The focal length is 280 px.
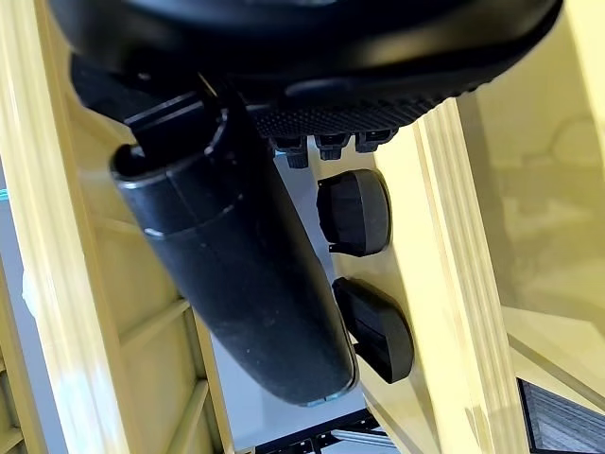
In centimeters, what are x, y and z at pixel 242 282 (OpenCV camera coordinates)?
(-1.4, 1.1, 6.7)

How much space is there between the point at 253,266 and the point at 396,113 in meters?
0.052

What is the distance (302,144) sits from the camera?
4.02 inches

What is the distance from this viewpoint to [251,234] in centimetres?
6.2

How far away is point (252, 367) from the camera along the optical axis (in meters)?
0.086

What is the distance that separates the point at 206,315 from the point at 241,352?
0.017 m

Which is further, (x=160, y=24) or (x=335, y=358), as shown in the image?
(x=335, y=358)

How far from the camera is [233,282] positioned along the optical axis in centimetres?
6.7

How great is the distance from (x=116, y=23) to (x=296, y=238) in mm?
50

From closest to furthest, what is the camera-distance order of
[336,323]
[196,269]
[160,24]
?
[160,24] → [196,269] → [336,323]

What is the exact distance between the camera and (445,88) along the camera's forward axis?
0.063m

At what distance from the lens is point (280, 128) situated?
0.244ft

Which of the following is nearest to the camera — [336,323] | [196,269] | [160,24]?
[160,24]

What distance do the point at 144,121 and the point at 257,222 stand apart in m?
0.029

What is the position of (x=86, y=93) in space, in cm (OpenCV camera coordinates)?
(-4.0, -2.6, 5.3)

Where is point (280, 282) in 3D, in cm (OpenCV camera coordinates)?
(-0.5, 1.1, 6.9)

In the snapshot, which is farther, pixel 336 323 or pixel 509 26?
pixel 336 323

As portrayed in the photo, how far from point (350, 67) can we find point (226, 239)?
0.042m

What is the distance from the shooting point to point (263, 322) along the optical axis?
0.075m

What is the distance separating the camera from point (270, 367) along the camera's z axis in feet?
0.283

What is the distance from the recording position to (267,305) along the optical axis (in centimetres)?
7.2

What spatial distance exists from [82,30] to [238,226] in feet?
0.128

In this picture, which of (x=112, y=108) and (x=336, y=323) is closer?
(x=112, y=108)
